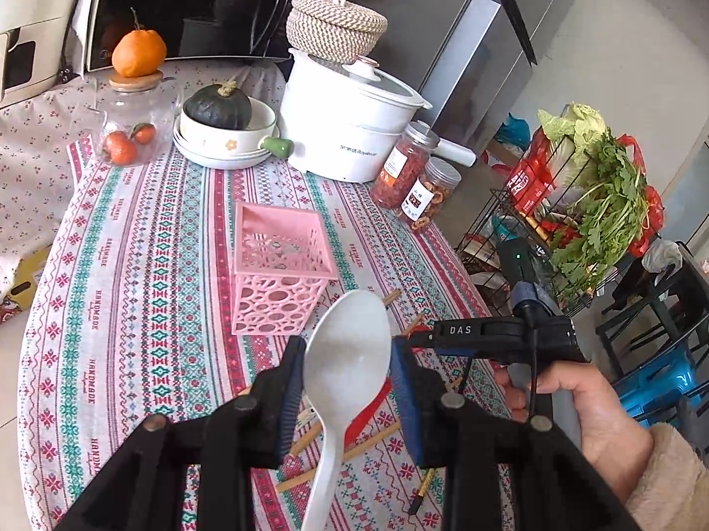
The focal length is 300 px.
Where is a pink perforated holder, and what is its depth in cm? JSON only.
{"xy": [292, 277], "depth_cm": 21.9}
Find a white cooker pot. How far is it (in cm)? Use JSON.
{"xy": [345, 117], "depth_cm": 39.3}
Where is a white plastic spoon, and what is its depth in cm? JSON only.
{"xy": [342, 360], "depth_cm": 12.8}
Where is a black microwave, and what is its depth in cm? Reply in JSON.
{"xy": [224, 26], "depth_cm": 39.6}
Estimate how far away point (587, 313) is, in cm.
130.9
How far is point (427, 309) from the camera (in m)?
0.38
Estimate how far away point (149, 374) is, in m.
0.20
